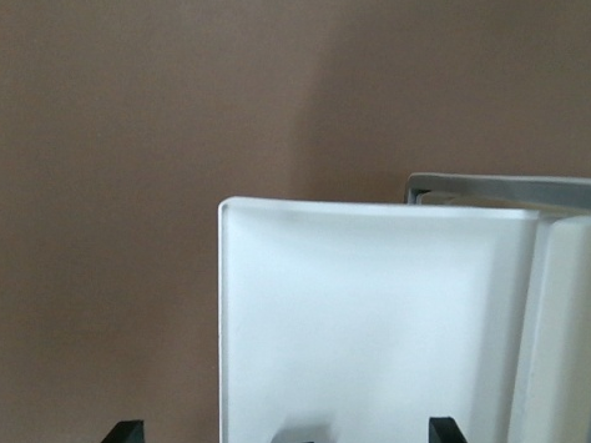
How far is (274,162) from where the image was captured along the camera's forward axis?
1.435 feet

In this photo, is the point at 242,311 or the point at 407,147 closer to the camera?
the point at 242,311

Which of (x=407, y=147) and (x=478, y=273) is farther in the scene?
(x=407, y=147)

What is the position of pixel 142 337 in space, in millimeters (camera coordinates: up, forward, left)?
(-109, 452, 143)

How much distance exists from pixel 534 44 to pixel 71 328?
0.497m

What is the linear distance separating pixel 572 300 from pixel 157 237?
0.337 meters

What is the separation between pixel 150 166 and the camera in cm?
43.0

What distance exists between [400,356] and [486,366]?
0.198ft

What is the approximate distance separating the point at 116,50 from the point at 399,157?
0.259 metres

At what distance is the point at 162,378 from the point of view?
459 millimetres

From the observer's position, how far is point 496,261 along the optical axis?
0.996 feet

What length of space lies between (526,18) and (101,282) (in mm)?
452

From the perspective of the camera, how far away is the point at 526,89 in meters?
0.444

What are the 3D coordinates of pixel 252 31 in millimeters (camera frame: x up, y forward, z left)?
(160, 420, 36)

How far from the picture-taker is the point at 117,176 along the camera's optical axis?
429 millimetres

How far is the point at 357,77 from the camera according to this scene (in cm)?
43.1

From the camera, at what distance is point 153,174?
1.415 feet

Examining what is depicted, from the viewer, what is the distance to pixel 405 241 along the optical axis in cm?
29.9

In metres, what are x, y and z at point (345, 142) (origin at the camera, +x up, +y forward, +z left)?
(0.070, 0.440, -0.046)

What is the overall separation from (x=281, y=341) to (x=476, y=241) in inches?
5.49

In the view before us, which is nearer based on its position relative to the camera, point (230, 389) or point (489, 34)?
point (230, 389)
